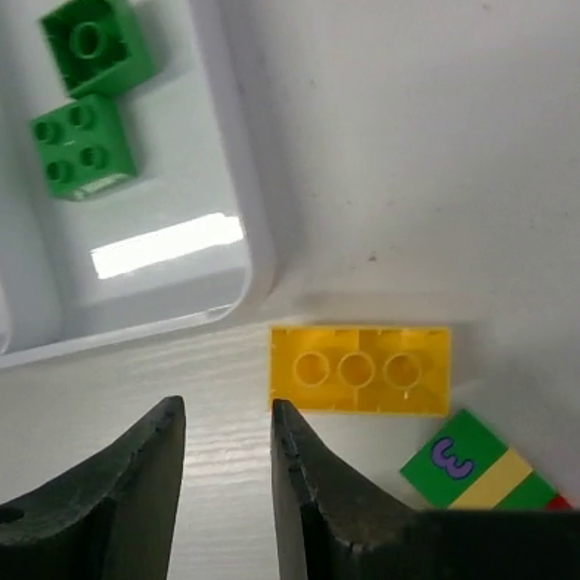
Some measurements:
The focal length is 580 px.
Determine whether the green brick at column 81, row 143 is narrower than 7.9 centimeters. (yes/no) Yes.
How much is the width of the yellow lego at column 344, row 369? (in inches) Approx. 1.2 inches.
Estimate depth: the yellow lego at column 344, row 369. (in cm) Approx. 21.2 centimeters.
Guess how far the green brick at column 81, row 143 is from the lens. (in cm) Approx. 22.6 centimeters.
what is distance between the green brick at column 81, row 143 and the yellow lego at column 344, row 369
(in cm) Approx. 13.4 centimeters.
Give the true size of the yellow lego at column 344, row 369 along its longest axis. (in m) Approx. 0.064 meters.
